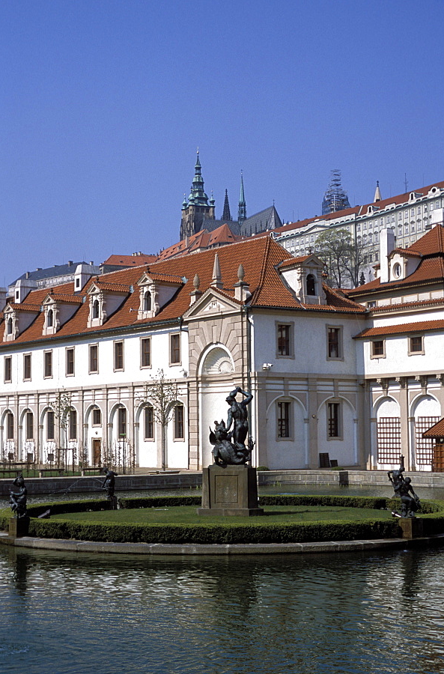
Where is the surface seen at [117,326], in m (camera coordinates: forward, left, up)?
(66.38, 7.09, 0.68)

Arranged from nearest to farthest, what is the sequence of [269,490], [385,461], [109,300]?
1. [269,490]
2. [385,461]
3. [109,300]

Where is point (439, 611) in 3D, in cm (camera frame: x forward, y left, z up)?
(1648, -367, -462)

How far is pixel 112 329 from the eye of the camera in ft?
218

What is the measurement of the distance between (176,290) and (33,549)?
40910 mm

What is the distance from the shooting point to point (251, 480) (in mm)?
28337

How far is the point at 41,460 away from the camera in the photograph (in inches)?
2891

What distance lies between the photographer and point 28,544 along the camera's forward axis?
2531 cm

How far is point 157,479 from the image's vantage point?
49626 mm

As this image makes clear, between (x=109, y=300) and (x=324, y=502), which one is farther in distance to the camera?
(x=109, y=300)

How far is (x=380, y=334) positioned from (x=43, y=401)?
2801 cm

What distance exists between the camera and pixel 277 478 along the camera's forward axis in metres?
50.9

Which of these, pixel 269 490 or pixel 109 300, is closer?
pixel 269 490

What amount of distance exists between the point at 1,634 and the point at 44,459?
5912 cm

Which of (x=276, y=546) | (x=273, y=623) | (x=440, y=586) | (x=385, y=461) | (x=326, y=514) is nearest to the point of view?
(x=273, y=623)

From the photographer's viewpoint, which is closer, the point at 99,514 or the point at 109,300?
the point at 99,514

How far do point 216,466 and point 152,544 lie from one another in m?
5.07

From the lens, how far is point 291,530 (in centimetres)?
2392

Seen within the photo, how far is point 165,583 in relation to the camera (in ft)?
63.7

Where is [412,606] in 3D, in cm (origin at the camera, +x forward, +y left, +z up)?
(1695, -331, -466)

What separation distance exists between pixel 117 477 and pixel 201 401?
1043cm

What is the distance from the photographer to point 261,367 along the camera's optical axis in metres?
56.1

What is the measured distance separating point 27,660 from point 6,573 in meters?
7.58
